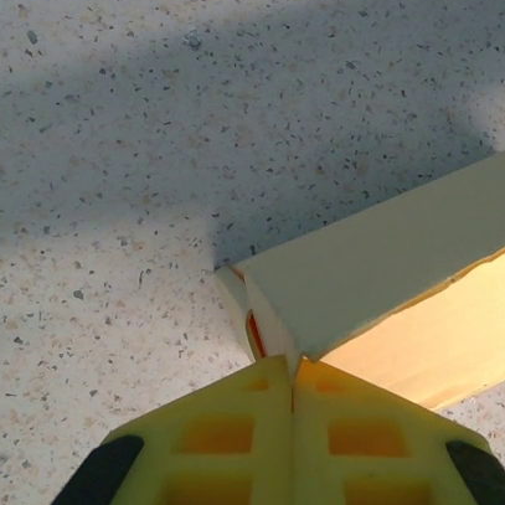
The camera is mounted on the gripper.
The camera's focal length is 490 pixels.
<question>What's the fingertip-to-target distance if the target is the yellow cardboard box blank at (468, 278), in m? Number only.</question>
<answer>0.043</answer>
